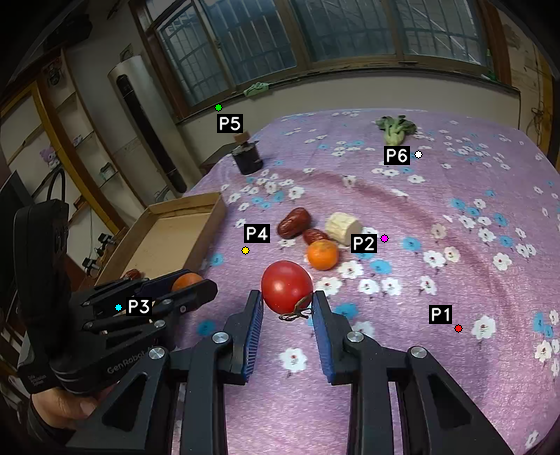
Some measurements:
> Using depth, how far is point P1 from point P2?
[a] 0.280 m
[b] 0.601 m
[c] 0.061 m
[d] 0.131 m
d
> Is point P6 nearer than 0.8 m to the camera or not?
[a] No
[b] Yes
b
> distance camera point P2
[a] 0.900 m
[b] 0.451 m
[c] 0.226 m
c
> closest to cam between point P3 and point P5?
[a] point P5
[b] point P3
b
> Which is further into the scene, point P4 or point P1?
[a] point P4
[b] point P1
a
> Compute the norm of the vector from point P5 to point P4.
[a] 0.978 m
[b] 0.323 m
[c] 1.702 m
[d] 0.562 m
c
